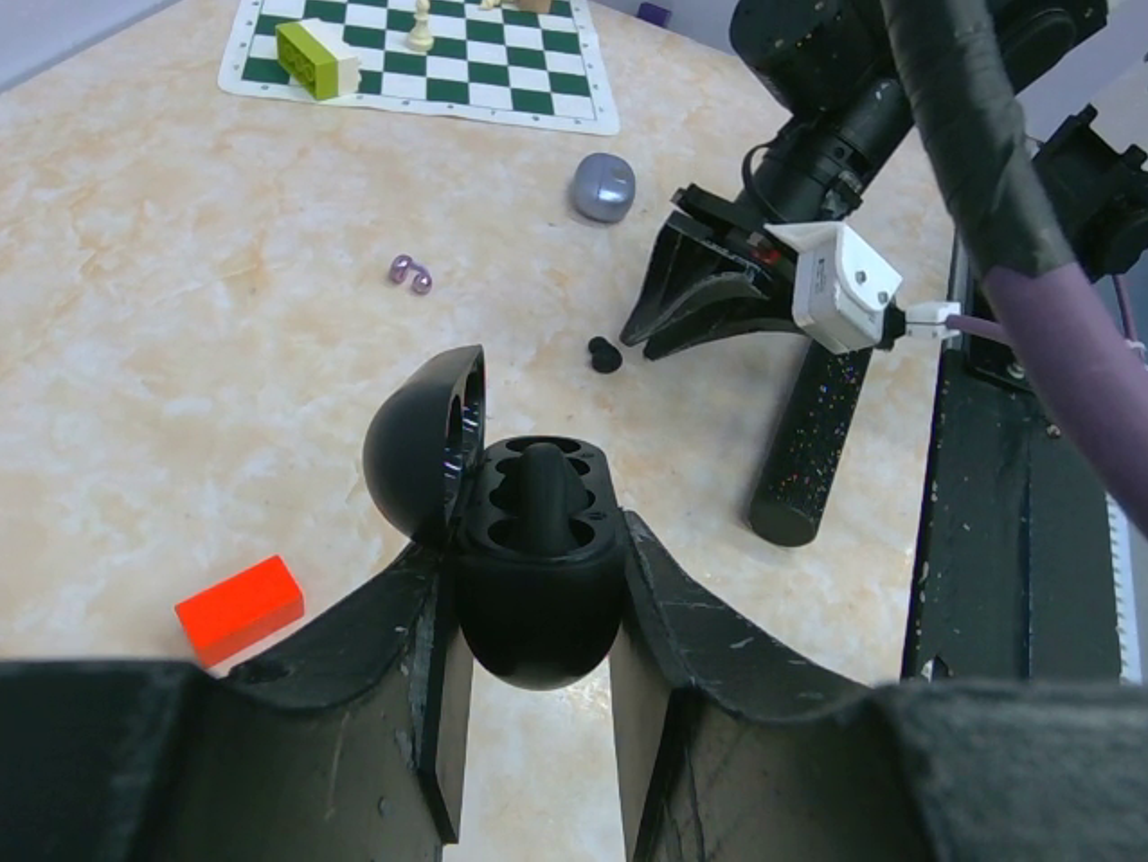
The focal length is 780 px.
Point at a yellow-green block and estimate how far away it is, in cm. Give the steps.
Location: (315, 56)
Edges: (292, 76), (341, 39)
Size in pixels = sqrt((341 - 292)^2 + (76 - 39)^2) = 61 px
Physical size: about 4.9 cm
Depth = focal length * physical size / size in pixels = 780 * 4.9 / 61 = 62.7 cm
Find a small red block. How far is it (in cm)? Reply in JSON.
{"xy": [242, 609], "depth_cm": 34.5}
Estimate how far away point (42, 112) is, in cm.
55.8
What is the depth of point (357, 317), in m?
0.495
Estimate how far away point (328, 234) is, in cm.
53.4
